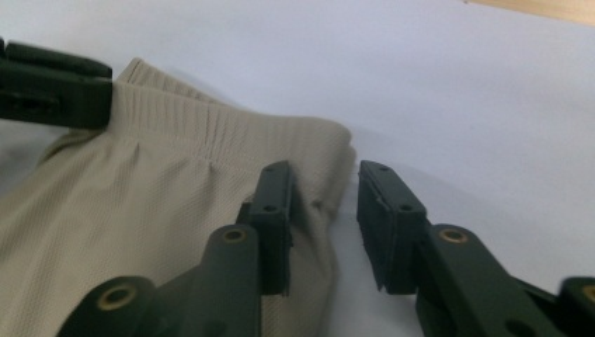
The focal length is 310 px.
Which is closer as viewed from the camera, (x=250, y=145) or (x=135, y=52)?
(x=250, y=145)

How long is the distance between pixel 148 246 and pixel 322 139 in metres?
0.068

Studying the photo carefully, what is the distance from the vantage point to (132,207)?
112mm

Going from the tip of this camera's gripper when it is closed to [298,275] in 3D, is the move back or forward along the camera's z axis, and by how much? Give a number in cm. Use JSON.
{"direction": "back", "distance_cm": 2.6}

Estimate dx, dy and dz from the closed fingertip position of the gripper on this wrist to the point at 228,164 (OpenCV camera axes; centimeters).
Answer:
(-3.5, -1.0, 0.5)

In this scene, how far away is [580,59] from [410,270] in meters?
0.127

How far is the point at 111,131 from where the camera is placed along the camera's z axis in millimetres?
141

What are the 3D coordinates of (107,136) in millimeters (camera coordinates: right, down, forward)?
(-88, -15, 141)

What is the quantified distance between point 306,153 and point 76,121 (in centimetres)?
10.6

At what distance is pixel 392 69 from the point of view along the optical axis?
5.55 inches

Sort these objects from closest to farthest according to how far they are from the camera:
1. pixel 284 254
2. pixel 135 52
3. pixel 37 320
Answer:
pixel 284 254, pixel 37 320, pixel 135 52

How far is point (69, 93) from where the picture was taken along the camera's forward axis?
0.421 feet

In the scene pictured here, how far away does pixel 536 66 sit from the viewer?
12.8 centimetres

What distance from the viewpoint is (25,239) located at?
0.371ft

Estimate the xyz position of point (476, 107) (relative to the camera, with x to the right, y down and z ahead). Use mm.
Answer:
(73, -25, 123)

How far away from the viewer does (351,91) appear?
138 mm

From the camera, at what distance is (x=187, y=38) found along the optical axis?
0.182m

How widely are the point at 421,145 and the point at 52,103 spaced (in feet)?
0.497

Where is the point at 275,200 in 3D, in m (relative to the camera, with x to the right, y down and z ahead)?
(-0.005, 0.008, 0.078)

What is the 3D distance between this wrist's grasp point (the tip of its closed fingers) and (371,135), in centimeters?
3.3

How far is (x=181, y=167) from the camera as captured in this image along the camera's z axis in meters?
0.120

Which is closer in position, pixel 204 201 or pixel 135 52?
pixel 204 201

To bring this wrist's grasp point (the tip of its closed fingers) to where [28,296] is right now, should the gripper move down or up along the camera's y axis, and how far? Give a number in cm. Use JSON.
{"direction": "down", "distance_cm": 3.3}

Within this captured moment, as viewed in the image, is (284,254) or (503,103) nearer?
(284,254)

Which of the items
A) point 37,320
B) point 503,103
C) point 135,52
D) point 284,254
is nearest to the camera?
point 284,254

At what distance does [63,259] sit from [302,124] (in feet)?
0.306

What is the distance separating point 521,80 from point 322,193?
0.101m
